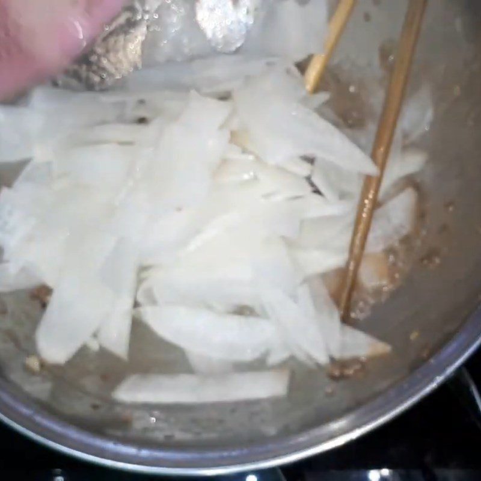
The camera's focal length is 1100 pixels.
- what length is the sliced white radish at (202, 388)
(A) 3.9 centimetres
(B) 7.3 centimetres
- (B) 7.3 centimetres
- How far does the sliced white radish at (202, 388) lie from the point of view of this shot?
(A) 18.3 centimetres
(B) 29.0 centimetres
(C) 46.0 centimetres
(D) 72.8 centimetres
- (C) 46.0 centimetres
